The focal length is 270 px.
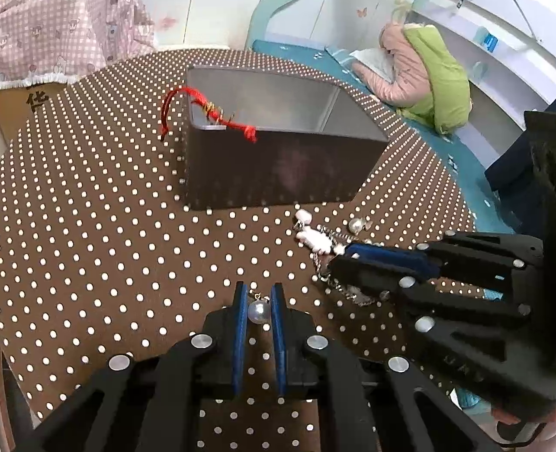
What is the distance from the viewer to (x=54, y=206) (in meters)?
0.14

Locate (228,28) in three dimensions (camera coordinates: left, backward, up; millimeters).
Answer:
(266, -1229, 1161)

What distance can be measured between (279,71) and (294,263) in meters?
0.35

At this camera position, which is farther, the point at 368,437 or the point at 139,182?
the point at 139,182

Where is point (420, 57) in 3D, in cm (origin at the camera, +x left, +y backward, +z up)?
(-75.1, -101.7, 85.2)

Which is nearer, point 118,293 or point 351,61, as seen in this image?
point 118,293

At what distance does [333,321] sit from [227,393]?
10.6 centimetres

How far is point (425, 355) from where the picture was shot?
0.08 metres

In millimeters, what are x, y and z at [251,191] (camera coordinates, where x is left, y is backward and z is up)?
(18, -179, 24)

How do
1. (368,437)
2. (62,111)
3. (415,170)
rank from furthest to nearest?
(415,170), (62,111), (368,437)

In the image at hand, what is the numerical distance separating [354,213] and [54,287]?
232mm

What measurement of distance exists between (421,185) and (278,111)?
0.629ft

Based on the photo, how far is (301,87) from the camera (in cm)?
21.9

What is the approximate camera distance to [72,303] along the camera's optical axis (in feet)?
0.37

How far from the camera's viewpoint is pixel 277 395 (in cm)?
12.1

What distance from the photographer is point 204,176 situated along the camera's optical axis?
0.508 ft

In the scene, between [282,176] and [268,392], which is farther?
[282,176]

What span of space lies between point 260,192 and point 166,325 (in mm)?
107

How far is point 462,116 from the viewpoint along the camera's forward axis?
1.09 meters

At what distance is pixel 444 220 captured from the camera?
0.861ft

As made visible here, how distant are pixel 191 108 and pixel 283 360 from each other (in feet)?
0.45

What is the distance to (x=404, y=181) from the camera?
0.28 m

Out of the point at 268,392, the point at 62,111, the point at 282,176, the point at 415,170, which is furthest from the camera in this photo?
the point at 415,170
